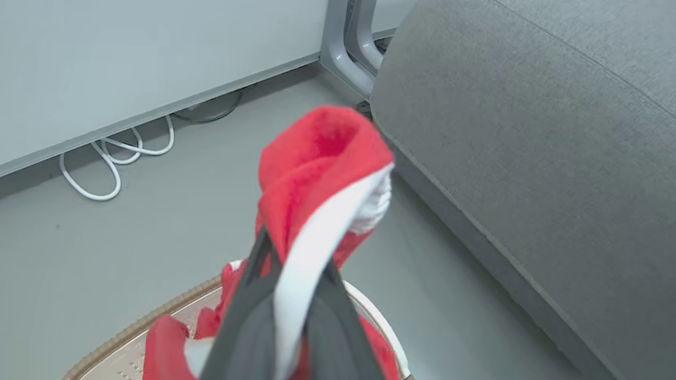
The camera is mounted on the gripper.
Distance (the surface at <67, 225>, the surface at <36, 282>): 9 cm.
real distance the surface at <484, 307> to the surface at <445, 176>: 21 cm.
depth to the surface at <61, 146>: 49 cm.
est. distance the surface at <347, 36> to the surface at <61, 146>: 56 cm.
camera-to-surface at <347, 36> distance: 74 cm.
